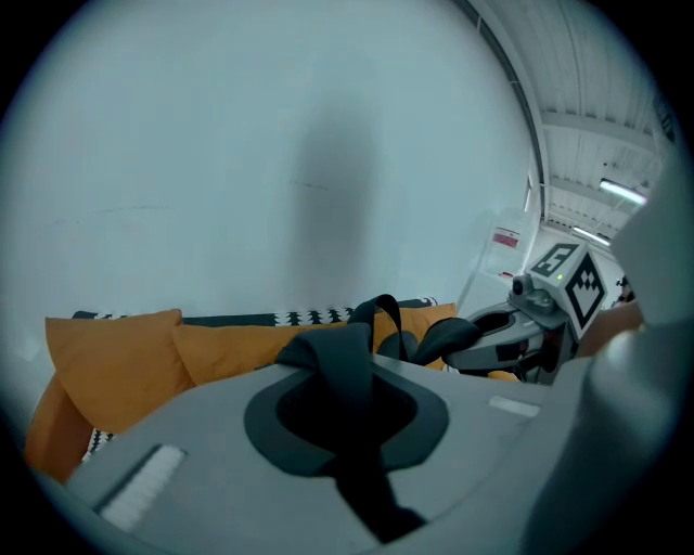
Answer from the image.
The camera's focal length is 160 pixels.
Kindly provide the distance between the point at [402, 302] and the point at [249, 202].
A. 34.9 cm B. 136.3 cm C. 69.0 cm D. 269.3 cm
C
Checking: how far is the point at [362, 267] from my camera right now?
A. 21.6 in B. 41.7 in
A
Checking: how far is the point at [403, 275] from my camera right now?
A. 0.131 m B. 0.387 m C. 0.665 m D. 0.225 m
C
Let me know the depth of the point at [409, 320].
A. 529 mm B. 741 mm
A
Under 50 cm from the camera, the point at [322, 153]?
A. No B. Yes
B
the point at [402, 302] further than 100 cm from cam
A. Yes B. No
B
